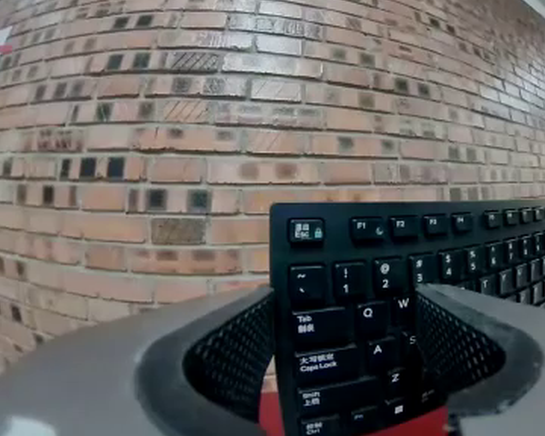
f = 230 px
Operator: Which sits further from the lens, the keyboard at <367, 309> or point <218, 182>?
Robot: Point <218, 182>
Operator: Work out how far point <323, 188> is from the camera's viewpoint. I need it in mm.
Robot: 480 millimetres
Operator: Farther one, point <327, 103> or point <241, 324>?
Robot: Point <327, 103>
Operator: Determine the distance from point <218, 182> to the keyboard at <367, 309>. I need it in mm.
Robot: 423 millimetres
